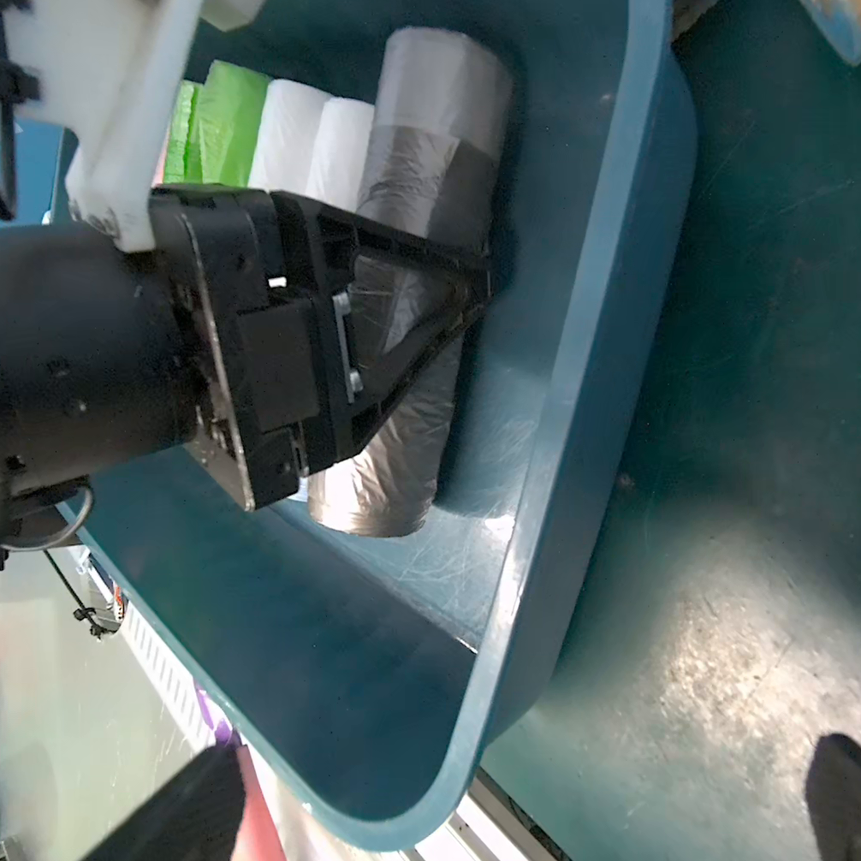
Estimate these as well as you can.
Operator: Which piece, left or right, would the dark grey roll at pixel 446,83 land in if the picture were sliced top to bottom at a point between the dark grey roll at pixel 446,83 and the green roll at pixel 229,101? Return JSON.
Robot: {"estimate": "right"}
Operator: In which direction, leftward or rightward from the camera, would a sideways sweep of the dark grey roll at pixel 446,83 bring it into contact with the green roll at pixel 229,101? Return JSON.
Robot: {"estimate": "leftward"}
